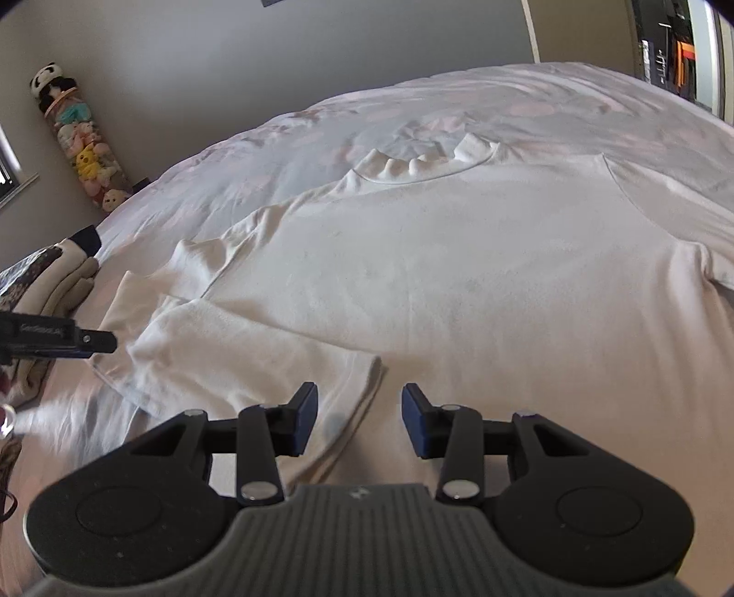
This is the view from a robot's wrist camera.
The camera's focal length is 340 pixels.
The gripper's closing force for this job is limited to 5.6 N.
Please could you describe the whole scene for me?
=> A white long-sleeved garment is spread out on a bed with a pale patterned cover, with one sleeve folded inward. A black gripper is in the foreground, and part of another dark device shows at the left edge. In the background there are grey walls and a tall column of colourful plush toys with a panda on top.
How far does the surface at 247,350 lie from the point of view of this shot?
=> 24.2 centimeters.
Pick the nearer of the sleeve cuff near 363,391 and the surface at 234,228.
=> The sleeve cuff near 363,391.
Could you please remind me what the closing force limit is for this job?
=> The closing force limit is 5.6 N.
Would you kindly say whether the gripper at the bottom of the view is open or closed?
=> It is open.
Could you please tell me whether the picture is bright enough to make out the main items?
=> Yes, the lighting is soft and bright enough to see the main items clearly.
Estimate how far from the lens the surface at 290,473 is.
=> 16.6 centimeters.
